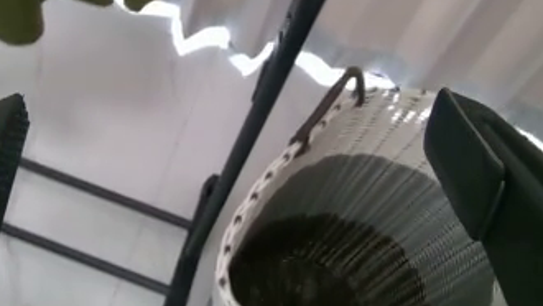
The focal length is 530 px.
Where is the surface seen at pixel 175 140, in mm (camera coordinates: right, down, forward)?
(-217, -27, 1169)

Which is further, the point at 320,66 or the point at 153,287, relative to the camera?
the point at 320,66

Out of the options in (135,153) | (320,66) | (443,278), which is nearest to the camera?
(443,278)

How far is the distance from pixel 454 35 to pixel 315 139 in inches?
29.72

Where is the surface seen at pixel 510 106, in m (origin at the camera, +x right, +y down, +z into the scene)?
(0.605, -0.123, 1.469)

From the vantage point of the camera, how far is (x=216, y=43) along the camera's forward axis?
4.527ft

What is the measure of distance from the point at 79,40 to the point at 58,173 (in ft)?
1.301

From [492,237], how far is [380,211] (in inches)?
30.65

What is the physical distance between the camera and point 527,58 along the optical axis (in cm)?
135.0

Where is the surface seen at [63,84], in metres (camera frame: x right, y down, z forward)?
(-0.471, -0.153, 1.143)

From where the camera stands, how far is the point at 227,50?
1.381 meters

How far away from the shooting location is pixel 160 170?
43.87 inches

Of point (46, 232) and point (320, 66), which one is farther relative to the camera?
point (320, 66)

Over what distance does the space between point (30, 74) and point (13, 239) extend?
416 millimetres

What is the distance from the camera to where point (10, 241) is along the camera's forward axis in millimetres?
887

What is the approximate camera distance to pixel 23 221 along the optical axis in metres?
0.914

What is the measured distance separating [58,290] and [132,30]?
2.285 feet

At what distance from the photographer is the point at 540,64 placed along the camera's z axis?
4.441 ft

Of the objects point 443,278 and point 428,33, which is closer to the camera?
point 443,278

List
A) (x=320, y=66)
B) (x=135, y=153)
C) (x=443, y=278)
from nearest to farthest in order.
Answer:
(x=443, y=278) < (x=135, y=153) < (x=320, y=66)

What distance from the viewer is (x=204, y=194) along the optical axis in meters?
1.066

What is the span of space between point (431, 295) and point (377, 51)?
0.698 m

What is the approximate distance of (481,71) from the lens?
1.403 meters
